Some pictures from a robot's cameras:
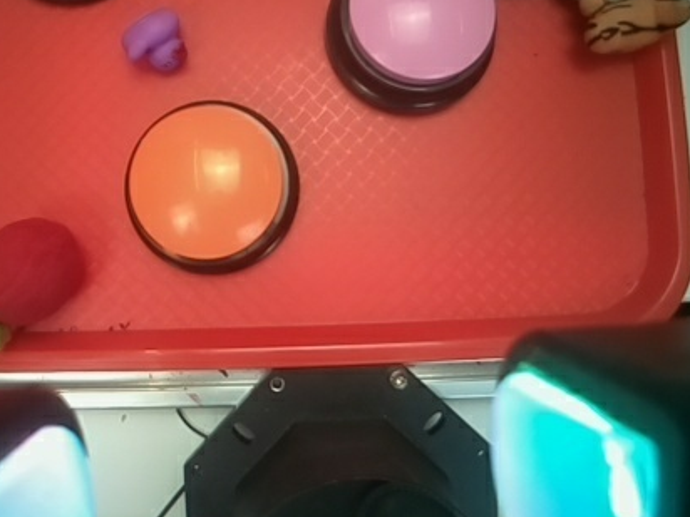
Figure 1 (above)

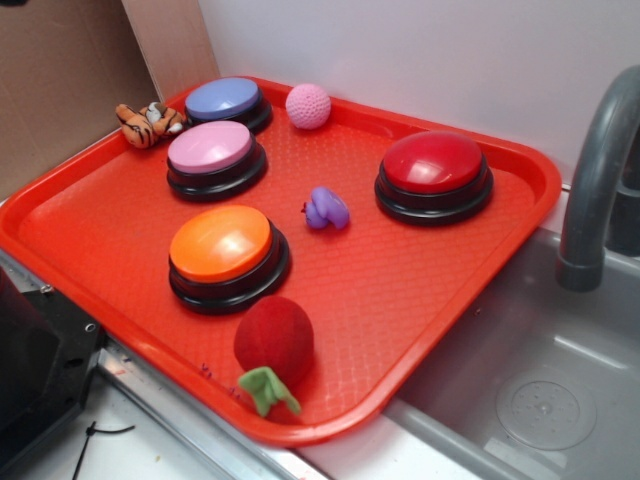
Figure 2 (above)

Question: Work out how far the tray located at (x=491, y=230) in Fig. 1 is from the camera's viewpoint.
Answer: 29.4 centimetres

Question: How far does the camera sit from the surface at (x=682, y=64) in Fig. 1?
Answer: 30.9 centimetres

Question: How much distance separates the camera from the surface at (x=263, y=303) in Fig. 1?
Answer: 28.3 centimetres

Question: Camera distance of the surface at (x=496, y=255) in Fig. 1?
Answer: 29.5 centimetres

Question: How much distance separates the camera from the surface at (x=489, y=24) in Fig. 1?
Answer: 26.0 centimetres

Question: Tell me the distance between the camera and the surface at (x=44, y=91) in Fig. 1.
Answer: 27.0 centimetres

